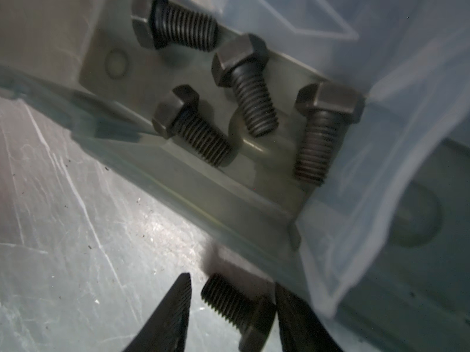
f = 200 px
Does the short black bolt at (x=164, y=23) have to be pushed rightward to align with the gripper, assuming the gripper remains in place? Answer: Yes.
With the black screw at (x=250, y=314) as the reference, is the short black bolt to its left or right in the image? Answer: Left.
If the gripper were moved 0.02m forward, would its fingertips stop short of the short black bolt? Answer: Yes.
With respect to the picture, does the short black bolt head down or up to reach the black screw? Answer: Down.
